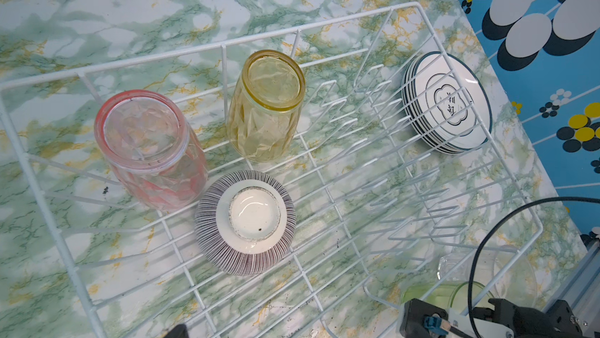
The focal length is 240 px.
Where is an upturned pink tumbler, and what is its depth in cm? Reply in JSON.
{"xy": [145, 148], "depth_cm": 18.0}
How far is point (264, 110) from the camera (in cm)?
22.0
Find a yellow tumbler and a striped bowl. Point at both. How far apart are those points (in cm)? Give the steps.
Yellow tumbler: at (267, 107), depth ≈ 21.9 cm
Striped bowl: at (247, 222), depth ≈ 22.4 cm
Difference across the image ≈ 10.0 cm
Depth difference = 22.4 - 21.9 = 0.5 cm
Straight-line distance = sqrt(difference across the image^2 + depth difference^2) = sqrt(10.0^2 + 0.5^2) = 10.0 cm
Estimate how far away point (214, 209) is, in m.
0.23
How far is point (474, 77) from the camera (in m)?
0.45
